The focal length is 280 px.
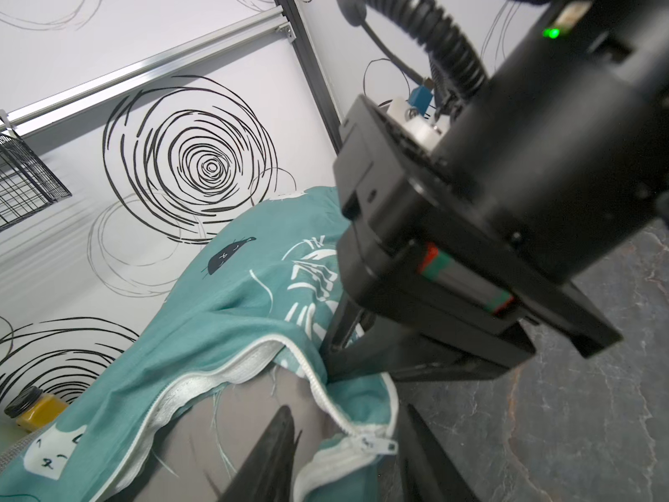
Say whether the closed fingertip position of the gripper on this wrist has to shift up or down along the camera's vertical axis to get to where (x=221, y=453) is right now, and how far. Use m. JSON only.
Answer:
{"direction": "down", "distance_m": 0.040}

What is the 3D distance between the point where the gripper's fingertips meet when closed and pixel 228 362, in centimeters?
7.7

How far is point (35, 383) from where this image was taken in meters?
0.502

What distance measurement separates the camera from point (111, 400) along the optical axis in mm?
162

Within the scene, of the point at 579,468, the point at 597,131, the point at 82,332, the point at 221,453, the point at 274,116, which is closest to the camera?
the point at 597,131

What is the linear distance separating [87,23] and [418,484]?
2.290 feet

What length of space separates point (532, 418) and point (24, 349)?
0.737 m

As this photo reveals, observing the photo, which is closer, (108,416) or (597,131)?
(597,131)

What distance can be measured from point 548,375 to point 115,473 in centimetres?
32.1

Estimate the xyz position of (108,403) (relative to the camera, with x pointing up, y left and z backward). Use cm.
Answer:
(-8.0, 12.5, -16.1)

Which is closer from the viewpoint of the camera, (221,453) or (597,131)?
(597,131)

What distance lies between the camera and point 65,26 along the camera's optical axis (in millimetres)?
454

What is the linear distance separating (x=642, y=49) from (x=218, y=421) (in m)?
0.191

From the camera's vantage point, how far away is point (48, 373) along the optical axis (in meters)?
0.511

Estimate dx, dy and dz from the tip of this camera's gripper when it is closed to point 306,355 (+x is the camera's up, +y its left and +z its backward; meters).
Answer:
(0.011, 0.015, -0.021)

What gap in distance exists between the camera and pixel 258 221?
400 millimetres

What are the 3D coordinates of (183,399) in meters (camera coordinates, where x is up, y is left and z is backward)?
(-0.074, 0.080, -0.153)

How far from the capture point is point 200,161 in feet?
1.939

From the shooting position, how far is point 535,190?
0.066 m

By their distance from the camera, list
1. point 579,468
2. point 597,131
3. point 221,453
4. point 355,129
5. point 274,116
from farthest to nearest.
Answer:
point 274,116
point 579,468
point 221,453
point 355,129
point 597,131

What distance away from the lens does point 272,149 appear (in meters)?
0.666

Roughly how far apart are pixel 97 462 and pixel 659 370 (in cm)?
38.8

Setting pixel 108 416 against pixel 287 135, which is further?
pixel 287 135

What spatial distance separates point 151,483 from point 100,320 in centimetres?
52.4

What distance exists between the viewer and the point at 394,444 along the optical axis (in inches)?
3.59

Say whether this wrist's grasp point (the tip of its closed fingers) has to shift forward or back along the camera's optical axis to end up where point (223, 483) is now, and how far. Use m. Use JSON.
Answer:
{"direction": "forward", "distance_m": 0.035}

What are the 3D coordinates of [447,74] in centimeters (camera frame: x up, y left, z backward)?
(4.9, -3.3, -8.2)
